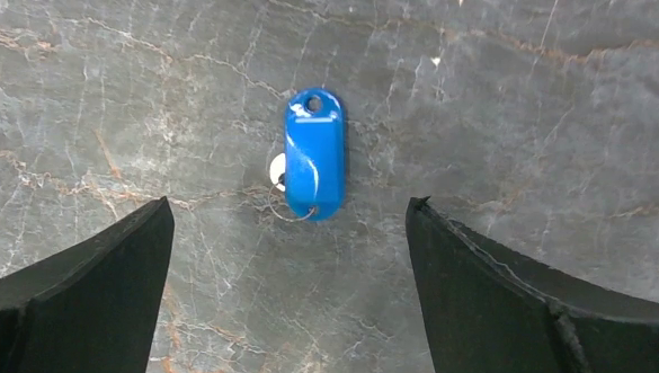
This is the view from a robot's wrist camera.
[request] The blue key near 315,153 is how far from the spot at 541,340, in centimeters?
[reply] 11.4 cm
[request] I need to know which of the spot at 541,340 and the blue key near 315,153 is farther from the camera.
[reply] The blue key near 315,153
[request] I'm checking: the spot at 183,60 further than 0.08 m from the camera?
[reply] Yes
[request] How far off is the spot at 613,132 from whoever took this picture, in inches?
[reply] 7.1 in
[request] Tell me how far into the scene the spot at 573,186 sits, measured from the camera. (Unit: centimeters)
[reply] 18.3 cm
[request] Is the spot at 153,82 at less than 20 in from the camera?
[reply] Yes
